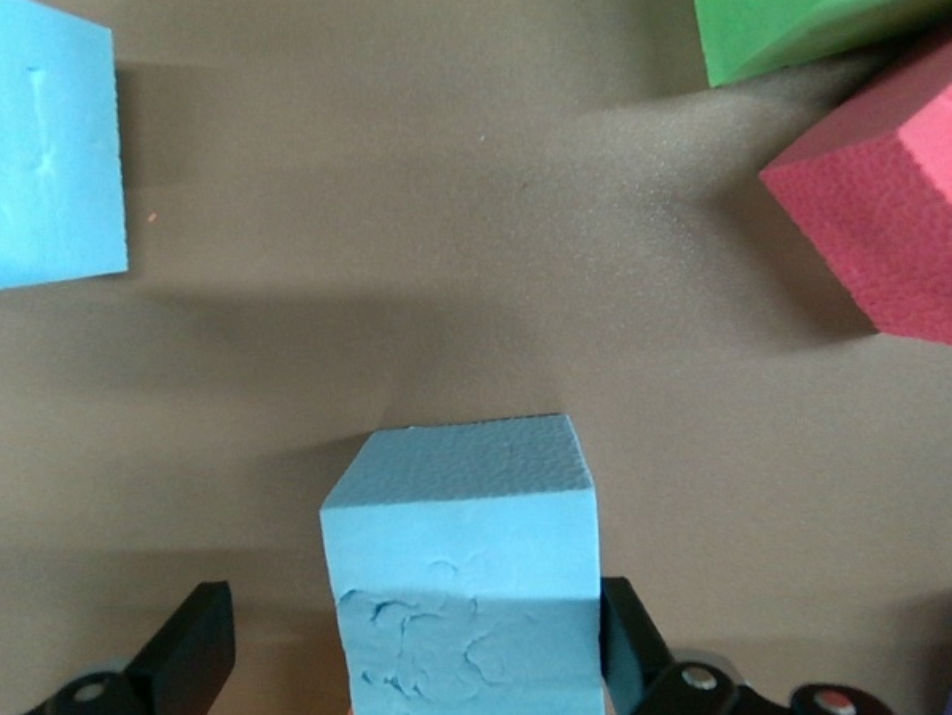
1. If a tag for the gripper must sit beside it facing the green block at (761, 27), should it go on the gripper's right or left side?
right
2. If a horizontal line swept down the image from its top edge, which would it touch first, the pinkish-red block at (868, 183) or the green block at (761, 27)?
the green block
3. Asked to hand over the left-hand one of the two as seen in the picture, which would you give, the pinkish-red block at (868, 183) or the blue block at (32, 180)?
the blue block
4. To open up the sideways distance to the green block at (761, 27), should the arm shift right or left as seen by the wrist camera?
left
5. With pixel rows counted downward from the top edge, which has the larger row number, the pinkish-red block at (868, 183) or the green block at (761, 27)?
the pinkish-red block
